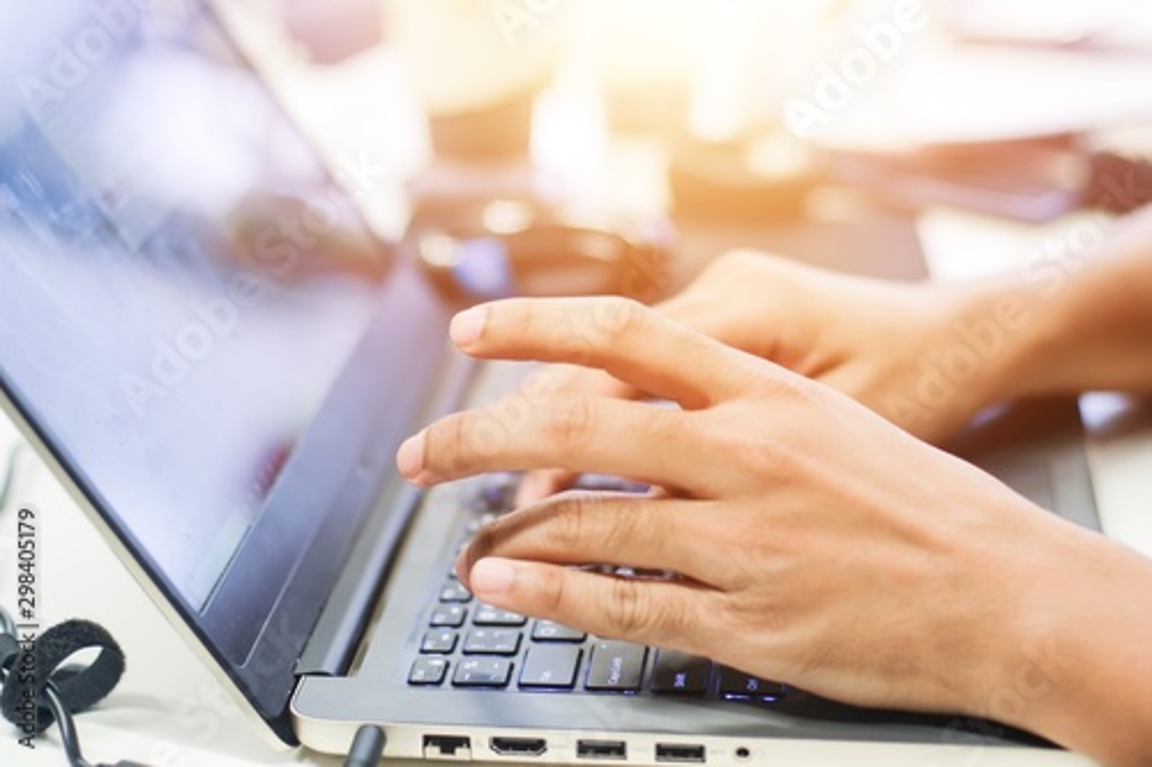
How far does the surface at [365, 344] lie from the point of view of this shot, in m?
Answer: 0.853
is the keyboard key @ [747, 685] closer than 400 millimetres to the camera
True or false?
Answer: False
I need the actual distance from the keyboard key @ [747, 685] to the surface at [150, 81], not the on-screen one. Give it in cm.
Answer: 34.7
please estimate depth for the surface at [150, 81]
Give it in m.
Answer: 0.806
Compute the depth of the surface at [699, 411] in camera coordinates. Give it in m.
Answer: 0.676
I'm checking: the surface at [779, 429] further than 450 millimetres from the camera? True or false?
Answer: True
